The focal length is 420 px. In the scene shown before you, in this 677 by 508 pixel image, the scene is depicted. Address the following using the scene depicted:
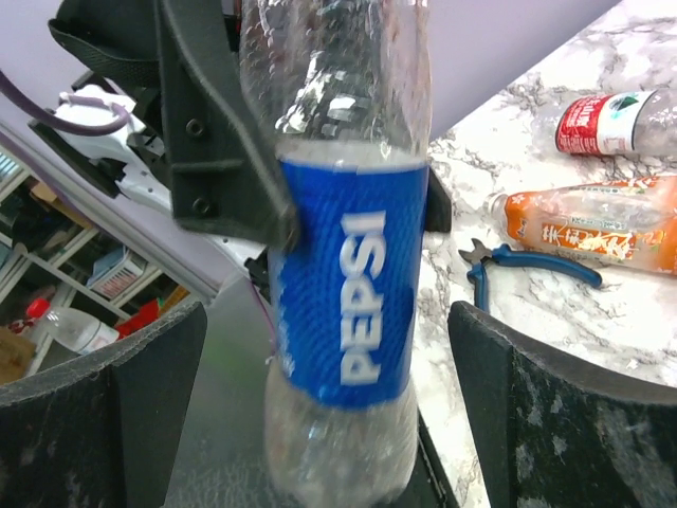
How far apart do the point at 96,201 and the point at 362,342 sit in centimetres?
70.0

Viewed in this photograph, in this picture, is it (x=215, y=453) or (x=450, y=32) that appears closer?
(x=215, y=453)

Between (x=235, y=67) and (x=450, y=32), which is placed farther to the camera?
(x=450, y=32)

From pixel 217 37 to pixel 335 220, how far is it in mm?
81

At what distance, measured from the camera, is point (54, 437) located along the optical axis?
0.236ft

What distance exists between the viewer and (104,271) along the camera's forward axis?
2.298m

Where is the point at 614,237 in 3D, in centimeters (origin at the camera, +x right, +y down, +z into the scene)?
(24.5, -1.8, 36.9)

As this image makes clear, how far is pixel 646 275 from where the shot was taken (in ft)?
1.172

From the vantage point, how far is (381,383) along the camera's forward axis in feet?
0.415

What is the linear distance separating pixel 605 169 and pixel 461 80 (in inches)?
13.18

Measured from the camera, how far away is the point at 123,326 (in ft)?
8.137

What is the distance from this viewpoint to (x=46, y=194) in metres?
1.884

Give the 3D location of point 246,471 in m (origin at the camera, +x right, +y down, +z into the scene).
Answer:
(-0.113, 0.255, 0.489)

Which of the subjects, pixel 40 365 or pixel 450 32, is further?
pixel 40 365

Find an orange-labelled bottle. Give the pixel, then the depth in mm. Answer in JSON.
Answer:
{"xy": [592, 228], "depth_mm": 381}

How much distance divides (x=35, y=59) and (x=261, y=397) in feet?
1.855

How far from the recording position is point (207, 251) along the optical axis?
795mm

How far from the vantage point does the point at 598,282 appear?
370 mm
